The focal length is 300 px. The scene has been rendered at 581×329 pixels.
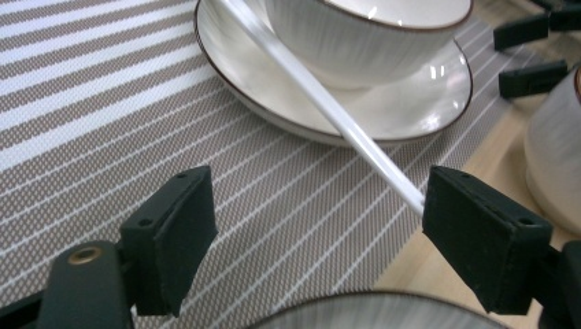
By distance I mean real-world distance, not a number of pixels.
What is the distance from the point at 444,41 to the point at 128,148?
16.7 cm

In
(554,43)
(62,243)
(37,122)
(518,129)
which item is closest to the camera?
(62,243)

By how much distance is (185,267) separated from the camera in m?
0.076

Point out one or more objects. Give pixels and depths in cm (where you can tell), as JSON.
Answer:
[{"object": "plate", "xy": [382, 108], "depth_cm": 19.4}, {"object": "chopstick", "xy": [322, 103]}]

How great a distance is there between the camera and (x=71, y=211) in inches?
5.12

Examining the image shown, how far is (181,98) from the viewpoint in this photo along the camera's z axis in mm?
177

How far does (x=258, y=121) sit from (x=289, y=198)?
53 millimetres

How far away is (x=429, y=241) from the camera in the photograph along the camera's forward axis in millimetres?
157

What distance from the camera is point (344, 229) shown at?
15.1cm

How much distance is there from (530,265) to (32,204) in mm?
178

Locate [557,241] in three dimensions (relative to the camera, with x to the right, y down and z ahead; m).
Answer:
(0.155, 0.045, 0.172)

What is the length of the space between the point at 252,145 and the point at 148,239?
0.110m

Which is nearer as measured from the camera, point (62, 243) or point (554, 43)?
point (62, 243)

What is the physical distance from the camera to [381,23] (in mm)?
126

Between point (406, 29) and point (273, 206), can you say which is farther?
point (273, 206)

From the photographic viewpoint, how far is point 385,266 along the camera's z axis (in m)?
0.144

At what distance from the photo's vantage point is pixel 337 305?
0.093 m

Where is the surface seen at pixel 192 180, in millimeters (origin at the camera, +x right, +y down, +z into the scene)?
(-28, 4, 83)
